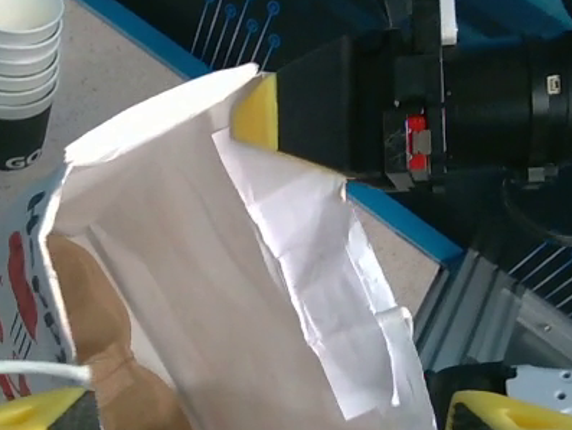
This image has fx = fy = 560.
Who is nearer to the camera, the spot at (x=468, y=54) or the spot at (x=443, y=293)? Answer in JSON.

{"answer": "spot at (x=468, y=54)"}

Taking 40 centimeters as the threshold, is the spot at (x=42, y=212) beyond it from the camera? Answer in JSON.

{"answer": false}

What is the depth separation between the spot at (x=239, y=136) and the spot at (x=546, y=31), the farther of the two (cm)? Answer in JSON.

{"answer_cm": 29.9}

